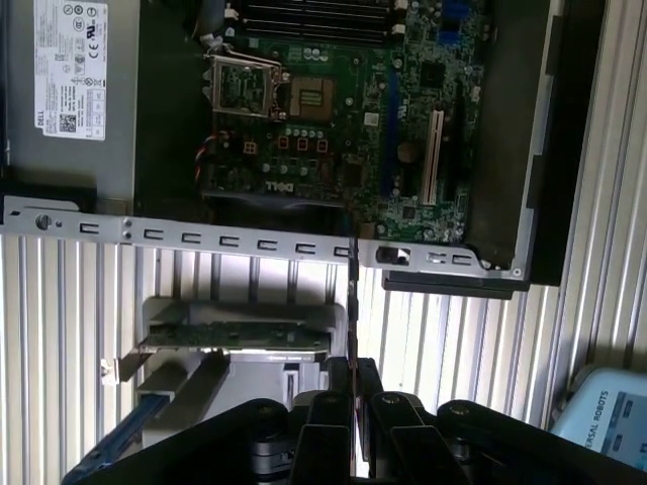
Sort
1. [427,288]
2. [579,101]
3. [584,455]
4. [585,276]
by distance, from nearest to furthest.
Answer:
1. [584,455]
2. [579,101]
3. [427,288]
4. [585,276]

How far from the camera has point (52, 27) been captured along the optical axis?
0.231m

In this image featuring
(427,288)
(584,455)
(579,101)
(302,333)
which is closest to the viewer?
(584,455)

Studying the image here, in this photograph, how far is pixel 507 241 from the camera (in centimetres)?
25.2

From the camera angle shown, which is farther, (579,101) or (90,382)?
(90,382)

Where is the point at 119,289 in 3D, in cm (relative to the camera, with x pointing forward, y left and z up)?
(40.5, 20.8, -4.4)

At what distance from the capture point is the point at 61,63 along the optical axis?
234 millimetres

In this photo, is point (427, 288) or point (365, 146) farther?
point (365, 146)

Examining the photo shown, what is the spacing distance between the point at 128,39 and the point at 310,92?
17.3 centimetres

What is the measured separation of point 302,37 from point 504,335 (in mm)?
355

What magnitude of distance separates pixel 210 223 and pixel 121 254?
0.217 meters

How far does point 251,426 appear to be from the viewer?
10.0cm

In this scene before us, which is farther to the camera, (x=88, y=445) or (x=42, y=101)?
(x=88, y=445)

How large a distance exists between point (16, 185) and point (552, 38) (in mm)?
320

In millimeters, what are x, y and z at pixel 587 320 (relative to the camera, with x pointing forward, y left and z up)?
(413, -275, -77)

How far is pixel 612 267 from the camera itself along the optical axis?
405mm

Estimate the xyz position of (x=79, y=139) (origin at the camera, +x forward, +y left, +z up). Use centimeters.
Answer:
(23.8, 14.7, 6.4)

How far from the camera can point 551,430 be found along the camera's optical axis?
40.4 centimetres

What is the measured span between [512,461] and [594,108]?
407 mm

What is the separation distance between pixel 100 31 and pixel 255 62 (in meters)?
0.152

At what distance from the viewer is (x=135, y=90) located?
23.6 centimetres

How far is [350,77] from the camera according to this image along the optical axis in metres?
0.369

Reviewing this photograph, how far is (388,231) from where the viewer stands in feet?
1.274
